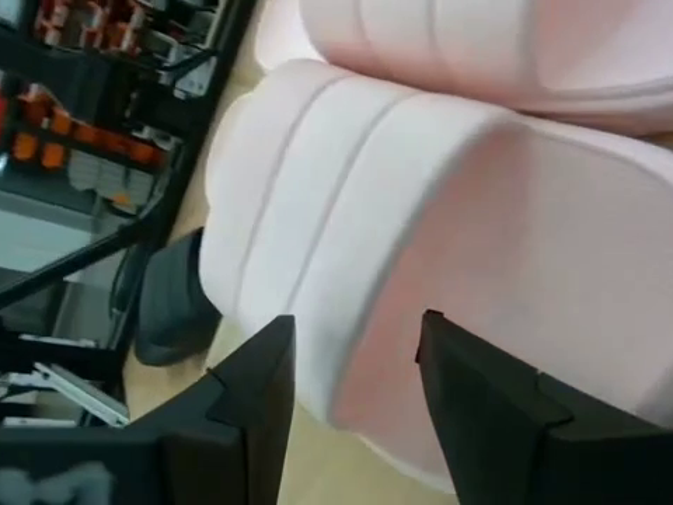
Q1. How far is pixel (161, 362) from me, looking through this camera?
(a) 430 millimetres (b) 271 millimetres
A1. (a)

Q2. What's the range from the camera to pixel (10, 470)?
(a) 67 millimetres (b) 34 millimetres
A2. (b)

Q3. Is pixel (191, 30) farther from the camera than pixel (592, 97), or is it the other way around?
(a) pixel (191, 30) (b) pixel (592, 97)
A3. (a)

Q4. Pixel (288, 258) or pixel (316, 432): which one is nearer the camera?
(a) pixel (288, 258) (b) pixel (316, 432)
A4. (a)

Q5. Give me the range from the camera to pixel (595, 411).
(a) 63 millimetres (b) 95 millimetres
A5. (a)

Q6. How long would a straight line from pixel (595, 411) to pixel (316, 432) be?
(a) 241 millimetres (b) 146 millimetres (c) 88 millimetres (d) 399 millimetres
A6. (b)

